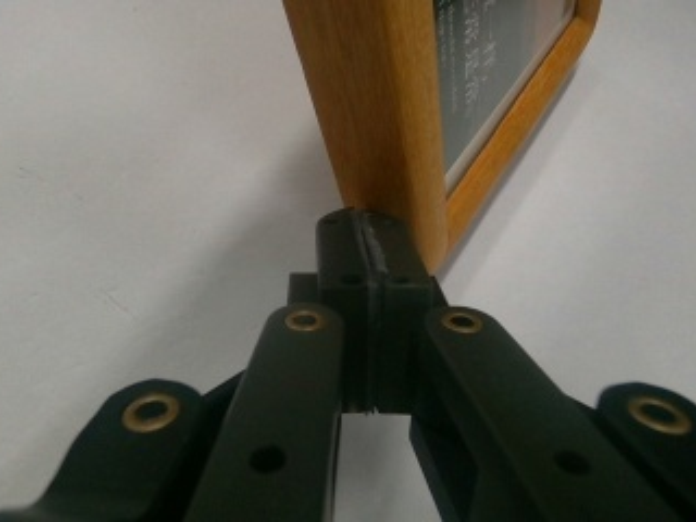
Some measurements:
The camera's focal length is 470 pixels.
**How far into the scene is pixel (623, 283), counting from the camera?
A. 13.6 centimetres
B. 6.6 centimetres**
A

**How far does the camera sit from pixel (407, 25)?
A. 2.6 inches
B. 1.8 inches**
A

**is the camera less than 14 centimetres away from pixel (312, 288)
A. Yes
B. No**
A

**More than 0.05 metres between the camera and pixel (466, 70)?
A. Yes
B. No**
A

